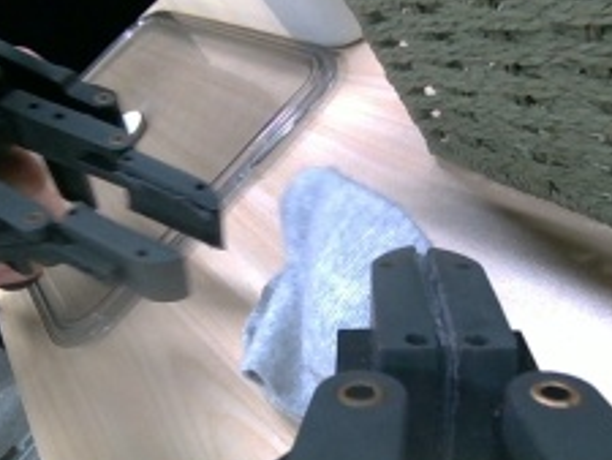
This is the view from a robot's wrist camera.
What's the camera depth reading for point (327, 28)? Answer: 31.6cm
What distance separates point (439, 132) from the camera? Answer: 21.5cm
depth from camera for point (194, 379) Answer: 23.6cm
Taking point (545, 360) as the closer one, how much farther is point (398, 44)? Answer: 3.2cm
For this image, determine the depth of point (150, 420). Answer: 23.5cm
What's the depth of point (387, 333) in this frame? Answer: 8.0cm
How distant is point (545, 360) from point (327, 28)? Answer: 21.9cm
